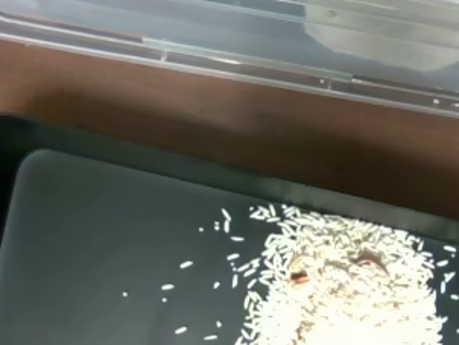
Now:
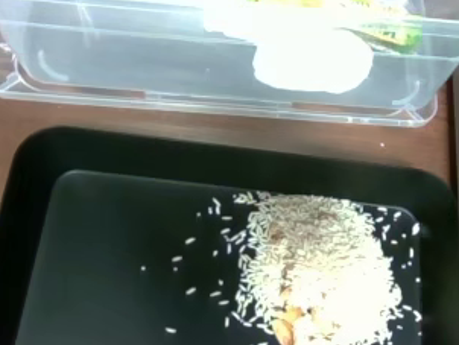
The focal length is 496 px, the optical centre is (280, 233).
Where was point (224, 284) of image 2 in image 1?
[222, 327]
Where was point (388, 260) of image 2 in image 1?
[440, 321]
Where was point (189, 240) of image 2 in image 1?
[185, 265]
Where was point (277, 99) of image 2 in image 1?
[333, 68]
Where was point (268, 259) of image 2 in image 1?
[282, 303]
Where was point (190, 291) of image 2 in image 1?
[180, 330]
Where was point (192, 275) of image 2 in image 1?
[184, 311]
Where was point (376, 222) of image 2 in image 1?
[436, 267]
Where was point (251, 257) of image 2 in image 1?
[261, 296]
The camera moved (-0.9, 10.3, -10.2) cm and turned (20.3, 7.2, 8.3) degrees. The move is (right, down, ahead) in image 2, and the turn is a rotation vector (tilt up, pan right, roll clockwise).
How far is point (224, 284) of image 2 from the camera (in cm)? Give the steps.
Same point in image 1: (222, 327)
Lens distortion: small
Without the rotation = (222, 327) rotated by (-20.3, -7.2, -8.3) degrees = (174, 550)
Shift in y = 550 - 284 = 266 px
Pixels from centre = 550 - 233 = 317 px
Depth = (focal length × move down - pixels from centre × move ahead) / shift = (496 × 10.3 - 317 × (-10.2)) / 266 = (5108.8 - (-3233.4)) / 266 = 8342.2 / 266 = 31.4 cm
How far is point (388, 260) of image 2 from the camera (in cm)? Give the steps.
Same point in image 1: (440, 321)
Lens distortion: small
Without the rotation = (440, 321) rotated by (-20.3, -7.2, -8.3) degrees = (414, 492)
Shift in y = 492 - 260 = 232 px
Pixels from centre = 492 - 233 = 259 px
Depth = (focal length × move down - pixels from centre × move ahead) / shift = (496 × 10.3 - 259 × (-10.2)) / 232 = (5108.8 - (-2641.8)) / 232 = 7750.6 / 232 = 33.4 cm
